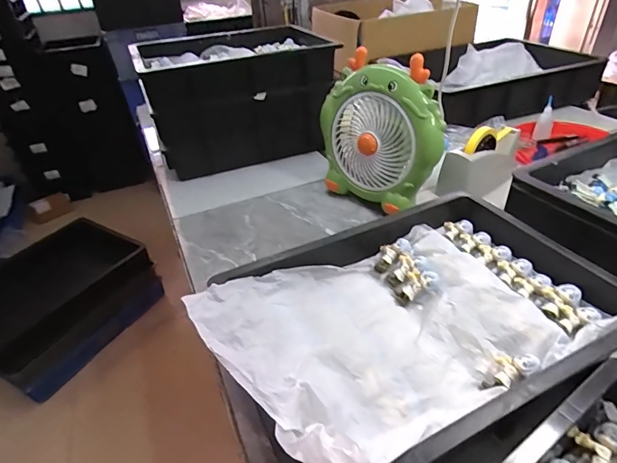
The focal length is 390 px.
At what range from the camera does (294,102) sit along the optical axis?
923mm

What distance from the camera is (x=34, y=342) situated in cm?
159.4

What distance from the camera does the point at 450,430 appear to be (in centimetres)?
33.0

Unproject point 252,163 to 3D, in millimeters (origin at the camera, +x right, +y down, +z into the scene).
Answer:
(-146, -176, 1005)

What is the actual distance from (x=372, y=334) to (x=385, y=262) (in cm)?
12.9

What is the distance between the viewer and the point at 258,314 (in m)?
0.453

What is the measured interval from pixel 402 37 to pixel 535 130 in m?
0.581

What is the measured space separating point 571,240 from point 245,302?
46.3cm

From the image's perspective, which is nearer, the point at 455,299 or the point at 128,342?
the point at 455,299

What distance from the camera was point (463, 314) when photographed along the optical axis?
0.480m

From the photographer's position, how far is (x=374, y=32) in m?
1.240

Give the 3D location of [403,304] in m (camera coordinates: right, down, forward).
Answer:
(0.130, 0.100, 0.528)

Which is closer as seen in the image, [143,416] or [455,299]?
[455,299]

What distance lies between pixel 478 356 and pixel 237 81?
2.372ft

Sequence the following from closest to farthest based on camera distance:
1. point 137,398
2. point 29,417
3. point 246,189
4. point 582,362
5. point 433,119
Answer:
point 582,362 < point 433,119 < point 246,189 < point 29,417 < point 137,398

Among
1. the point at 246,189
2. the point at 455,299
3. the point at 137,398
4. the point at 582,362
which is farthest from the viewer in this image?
the point at 137,398

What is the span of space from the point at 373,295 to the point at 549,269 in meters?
0.239

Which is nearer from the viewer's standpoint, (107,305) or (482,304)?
(482,304)

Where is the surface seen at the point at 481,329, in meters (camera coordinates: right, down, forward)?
(0.212, 0.120, 0.473)

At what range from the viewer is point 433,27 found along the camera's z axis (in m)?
1.335

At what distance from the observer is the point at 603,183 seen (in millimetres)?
658

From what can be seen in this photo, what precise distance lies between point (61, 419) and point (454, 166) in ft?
6.319

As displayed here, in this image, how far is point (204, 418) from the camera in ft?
6.548
